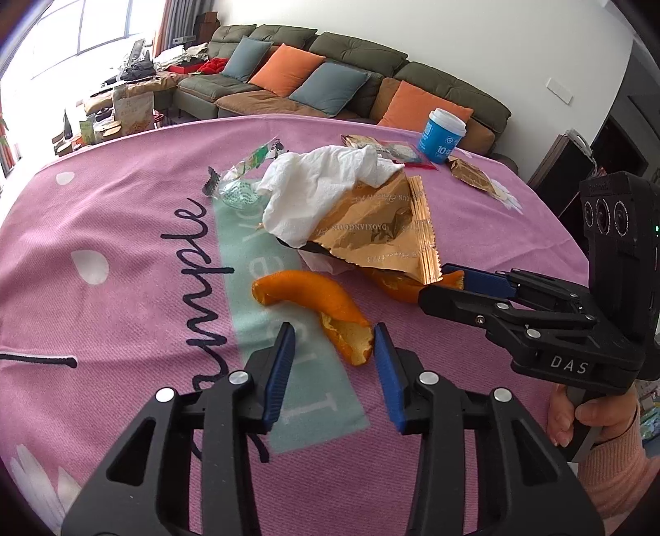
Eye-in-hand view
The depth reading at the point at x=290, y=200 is 12.0 centimetres.
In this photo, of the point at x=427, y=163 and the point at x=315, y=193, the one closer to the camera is the point at x=315, y=193.
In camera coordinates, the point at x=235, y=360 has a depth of 10.6 centimetres.
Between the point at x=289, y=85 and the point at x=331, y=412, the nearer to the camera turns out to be the point at x=331, y=412.
